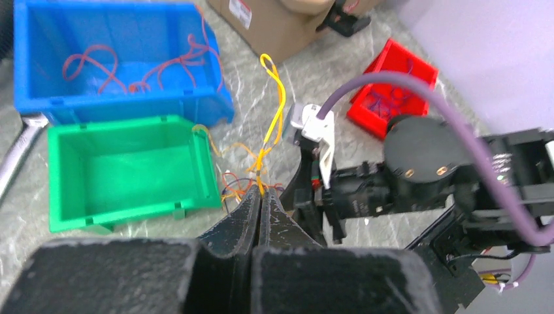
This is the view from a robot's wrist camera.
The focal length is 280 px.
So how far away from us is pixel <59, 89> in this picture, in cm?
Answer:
36.9 cm
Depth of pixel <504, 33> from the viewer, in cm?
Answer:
58.8 cm
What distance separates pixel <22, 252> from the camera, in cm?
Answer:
32.9 cm
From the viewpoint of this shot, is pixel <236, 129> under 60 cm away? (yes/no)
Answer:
Yes
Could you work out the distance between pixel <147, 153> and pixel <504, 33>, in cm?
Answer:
73.8 cm
